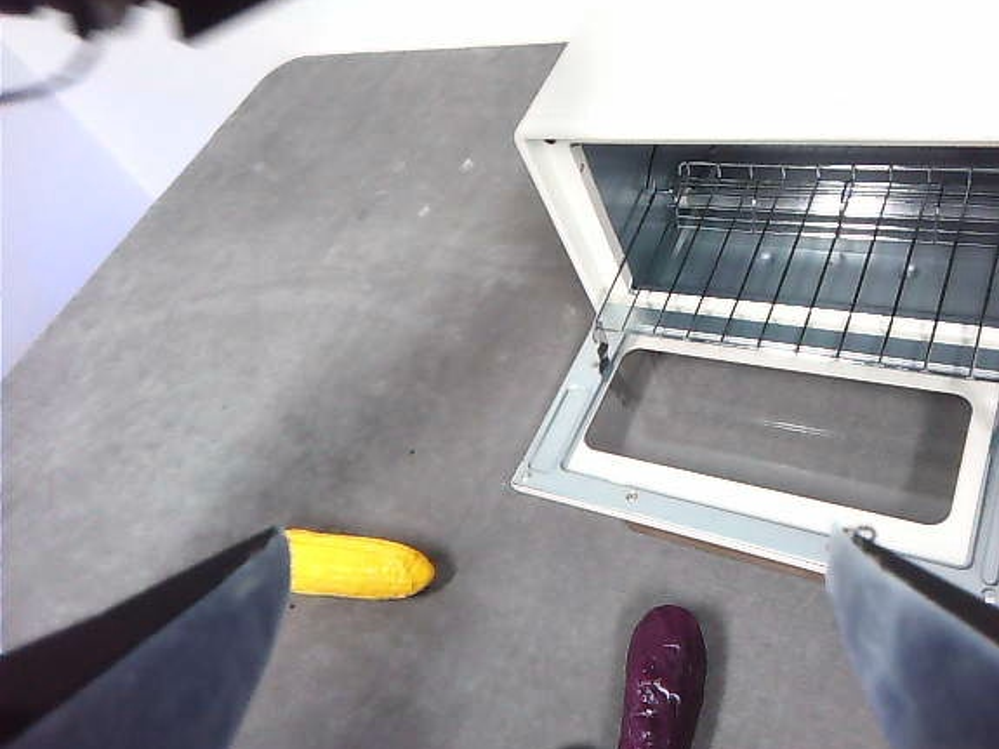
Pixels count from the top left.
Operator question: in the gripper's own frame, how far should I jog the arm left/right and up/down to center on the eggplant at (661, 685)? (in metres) 0.048 m right and 0.219 m down
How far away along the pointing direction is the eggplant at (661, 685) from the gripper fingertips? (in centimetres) 21.3 cm
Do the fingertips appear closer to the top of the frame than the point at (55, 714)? yes
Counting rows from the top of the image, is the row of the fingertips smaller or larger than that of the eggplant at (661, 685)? smaller
